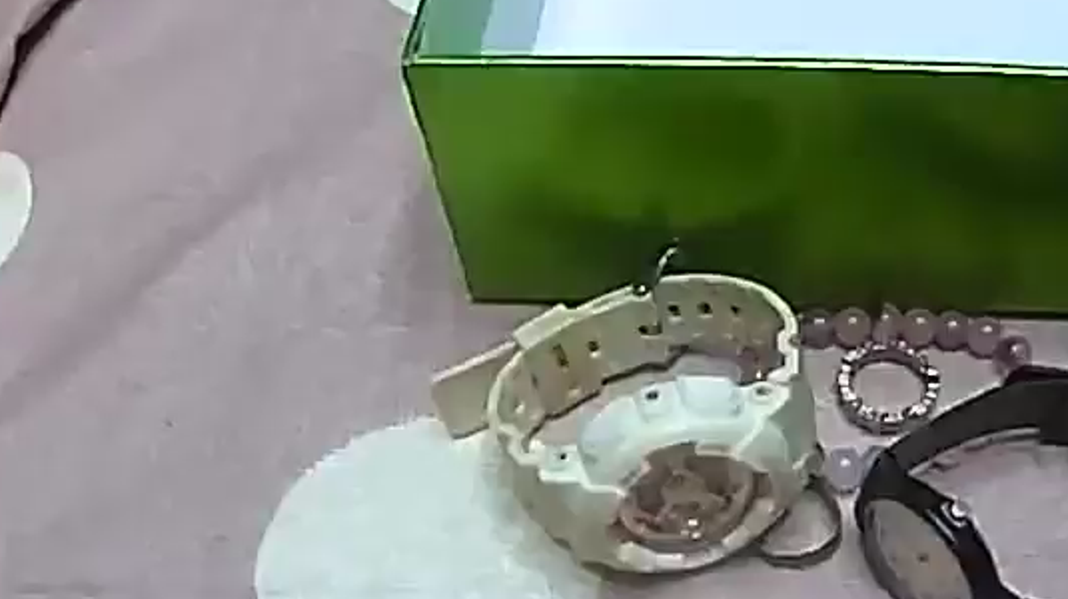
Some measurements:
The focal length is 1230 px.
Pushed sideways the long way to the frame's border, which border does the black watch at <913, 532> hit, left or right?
Left.

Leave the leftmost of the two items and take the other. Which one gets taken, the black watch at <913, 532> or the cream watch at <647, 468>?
The black watch.

